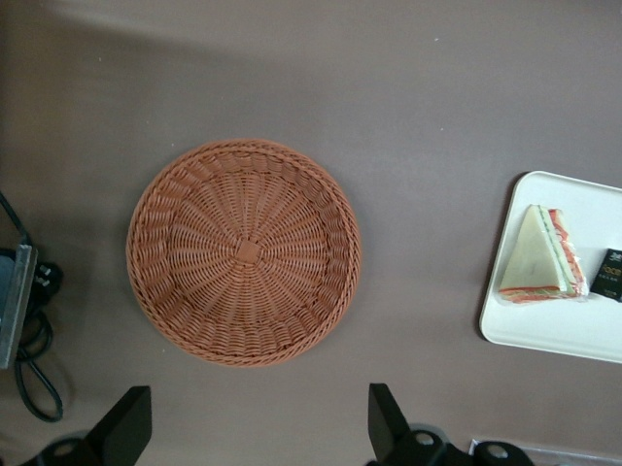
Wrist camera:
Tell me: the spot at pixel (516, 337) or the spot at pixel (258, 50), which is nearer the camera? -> the spot at pixel (258, 50)
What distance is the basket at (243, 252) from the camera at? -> around 20.3 inches
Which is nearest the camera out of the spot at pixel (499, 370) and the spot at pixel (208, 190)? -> the spot at pixel (208, 190)
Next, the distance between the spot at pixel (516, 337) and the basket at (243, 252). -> around 17.3 inches
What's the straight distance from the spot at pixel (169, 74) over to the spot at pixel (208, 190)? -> around 6.3 inches
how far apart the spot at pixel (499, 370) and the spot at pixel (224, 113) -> around 22.2 inches
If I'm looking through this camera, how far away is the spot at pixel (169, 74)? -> around 19.3 inches
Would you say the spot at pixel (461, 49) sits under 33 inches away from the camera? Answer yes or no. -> yes
